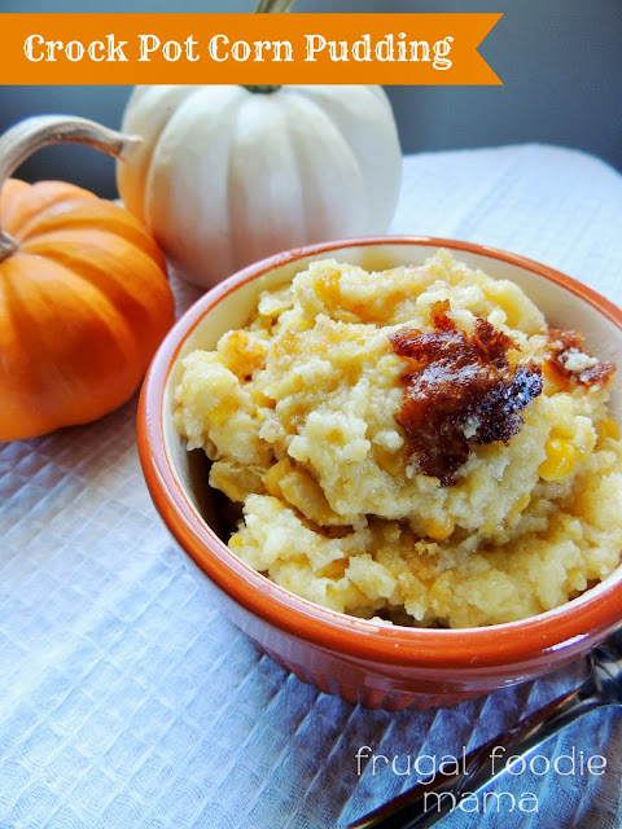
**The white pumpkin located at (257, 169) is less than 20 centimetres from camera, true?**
nope

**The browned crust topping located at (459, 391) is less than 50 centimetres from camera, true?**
yep

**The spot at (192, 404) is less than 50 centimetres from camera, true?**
yep

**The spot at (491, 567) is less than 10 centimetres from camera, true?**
nope

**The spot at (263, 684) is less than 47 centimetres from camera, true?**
yep

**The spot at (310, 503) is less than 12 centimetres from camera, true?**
nope

